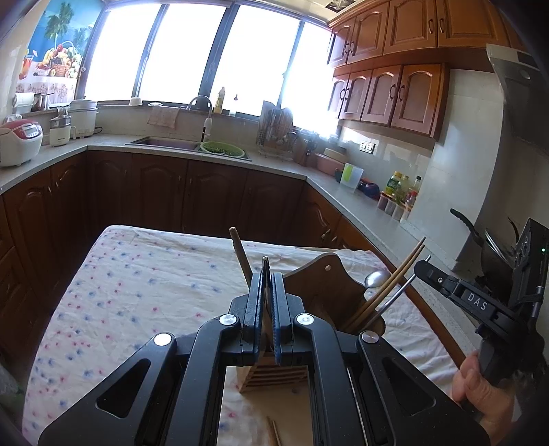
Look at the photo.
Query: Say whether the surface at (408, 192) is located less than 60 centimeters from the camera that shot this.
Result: nope
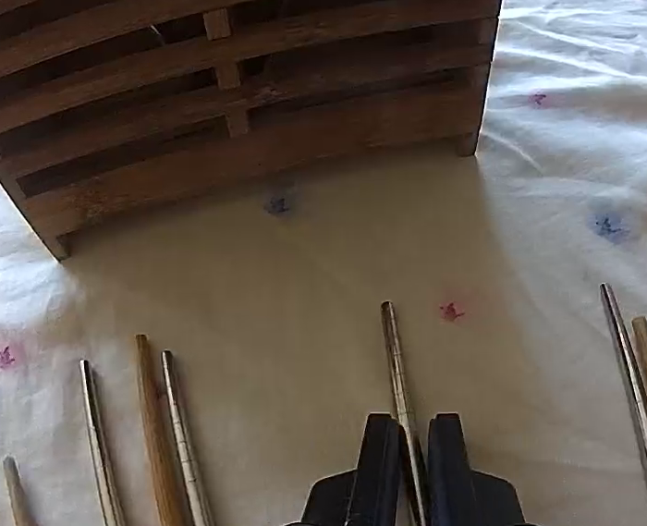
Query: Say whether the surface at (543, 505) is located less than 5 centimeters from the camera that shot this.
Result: nope
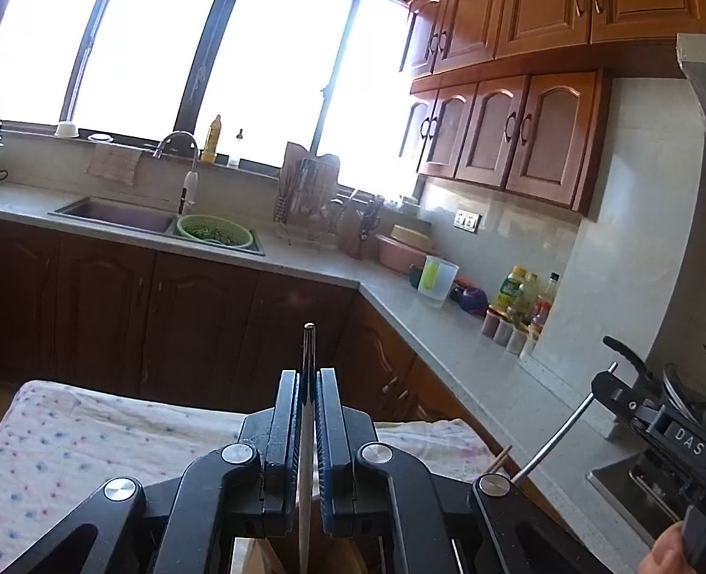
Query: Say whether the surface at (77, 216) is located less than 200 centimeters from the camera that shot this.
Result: yep
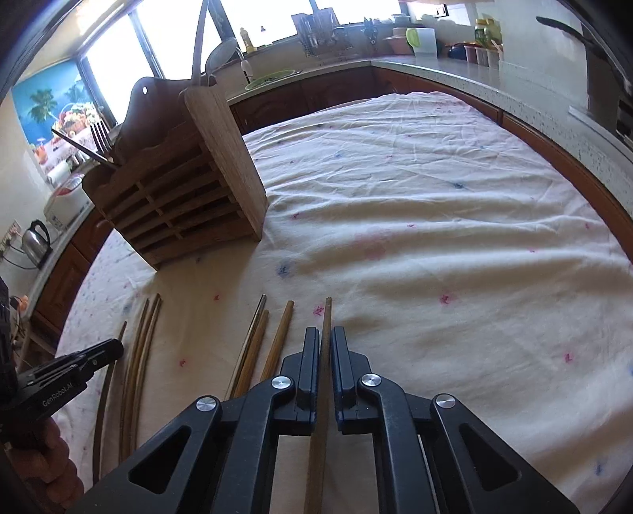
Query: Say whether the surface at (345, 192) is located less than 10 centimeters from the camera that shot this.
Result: nope
